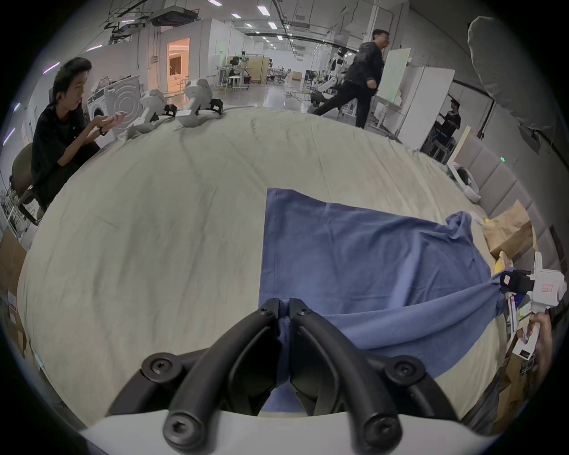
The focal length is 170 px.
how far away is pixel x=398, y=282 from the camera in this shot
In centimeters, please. 19.8
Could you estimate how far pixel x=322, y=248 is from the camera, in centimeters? 21.7
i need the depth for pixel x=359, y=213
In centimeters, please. 27.0
